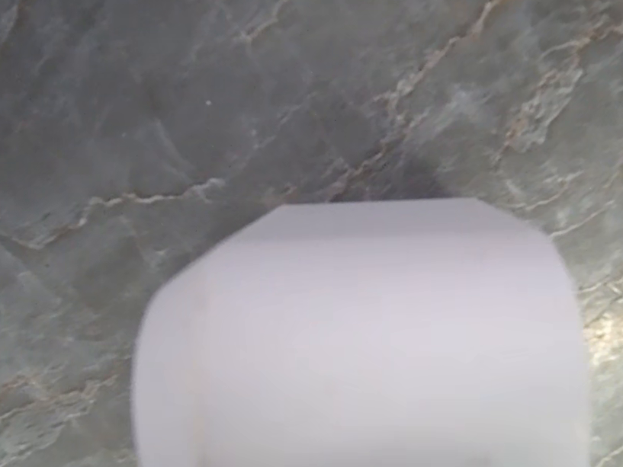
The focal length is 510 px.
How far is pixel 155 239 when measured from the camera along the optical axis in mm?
127

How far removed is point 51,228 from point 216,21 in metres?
0.06

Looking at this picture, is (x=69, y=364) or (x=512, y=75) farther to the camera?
(x=69, y=364)

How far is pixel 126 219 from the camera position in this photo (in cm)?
12.7

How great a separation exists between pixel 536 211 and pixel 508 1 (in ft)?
0.14

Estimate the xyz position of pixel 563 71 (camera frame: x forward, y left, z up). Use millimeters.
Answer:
(110, -55, 33)

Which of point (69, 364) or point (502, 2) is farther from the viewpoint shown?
point (69, 364)

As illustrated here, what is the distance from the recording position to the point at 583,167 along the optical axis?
0.11m

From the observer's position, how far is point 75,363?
5.27 inches

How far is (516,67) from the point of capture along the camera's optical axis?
11.1cm

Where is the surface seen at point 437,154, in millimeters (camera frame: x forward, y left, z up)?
(115, -29, 16)

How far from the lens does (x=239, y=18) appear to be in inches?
4.62

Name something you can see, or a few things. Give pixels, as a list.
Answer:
- white alarm (361, 411)

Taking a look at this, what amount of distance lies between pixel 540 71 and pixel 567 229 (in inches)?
1.31

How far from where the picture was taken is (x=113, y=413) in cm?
13.5

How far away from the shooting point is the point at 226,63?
0.390 feet

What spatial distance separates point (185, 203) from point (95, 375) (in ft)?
0.16
